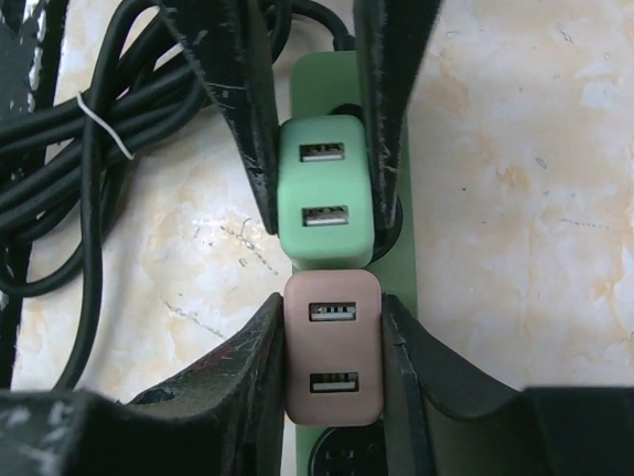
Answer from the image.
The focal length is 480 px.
Determine the distance from the green power strip at pixel (x=320, y=84) to the green plug at pixel (x=324, y=188). In cm, please. Number only.
7.2
More than 10 centimeters between the camera and the green power strip at pixel (x=320, y=84)?
yes
Tell me which of the point at (x=137, y=251) and the green plug at pixel (x=324, y=188) sits nearer to the lens.
green plug at pixel (x=324, y=188)
Compute the depth of the point at (x=540, y=240) in camera coordinates. In cm, please. Number only.
19.9
Does the point at (x=162, y=156) or the point at (x=246, y=137) sit farther from the camera?
point at (x=162, y=156)
